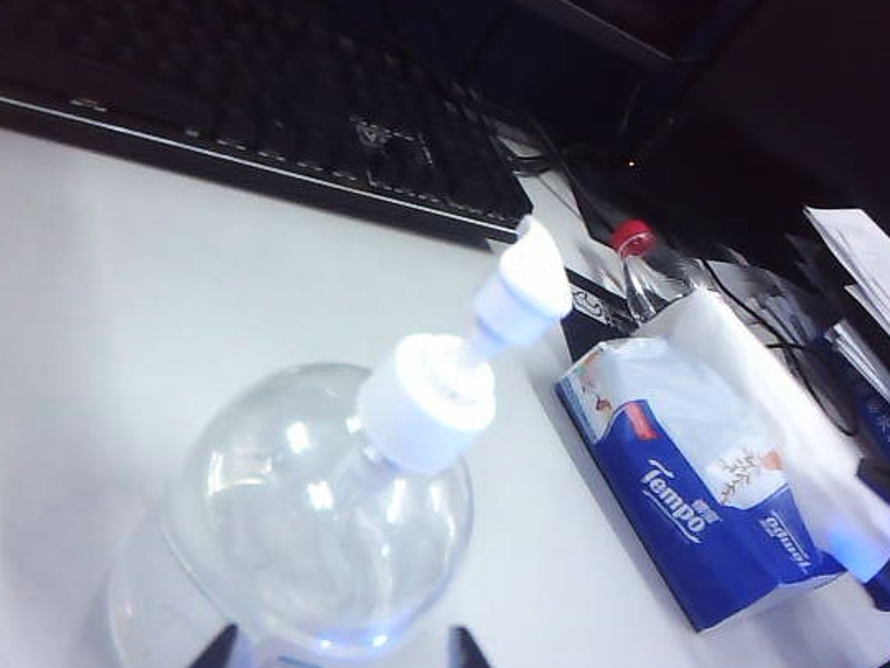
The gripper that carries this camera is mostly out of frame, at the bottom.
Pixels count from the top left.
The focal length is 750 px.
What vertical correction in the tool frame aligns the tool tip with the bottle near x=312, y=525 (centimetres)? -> Move 5.0 centimetres down.
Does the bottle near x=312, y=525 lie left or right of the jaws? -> The answer is left.
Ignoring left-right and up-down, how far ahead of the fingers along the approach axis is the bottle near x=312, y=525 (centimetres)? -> Estimated 7.4 centimetres.
